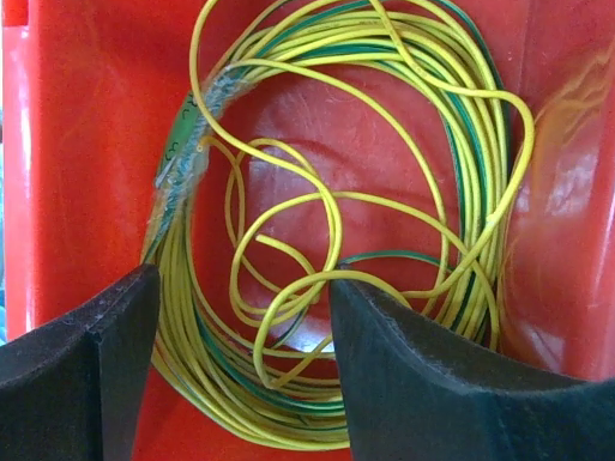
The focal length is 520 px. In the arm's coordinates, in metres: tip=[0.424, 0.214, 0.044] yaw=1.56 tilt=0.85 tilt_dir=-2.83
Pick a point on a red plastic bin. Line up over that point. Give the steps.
Red plastic bin: at (95, 1)
Going straight down, the gripper lands at: (265, 258)
Offset right in the picture ≈ -0.023 m
Offset up in the picture ≈ 0.068 m
Picture right, in the arm's axes = (cos(yaw), sin(yaw)) = (cos(1.56), sin(1.56)) = (0.011, 1.000)
Picture up, in the arm's axes = (-sin(yaw), cos(yaw)) = (-1.000, 0.011)
Move = offset right * picture right + offset up * picture up = -0.023 * (0.011, 1.000) + 0.068 * (-1.000, 0.011) = (-0.068, -0.022) m
New position = tip + move = (0.424, 0.214) + (-0.068, -0.022) = (0.356, 0.192) m
Distance to move = sqrt((-0.068)^2 + (-0.022)^2) = 0.071 m
Lined up before the move (within 0.02 m)? 0.071 >= 0.02, so no
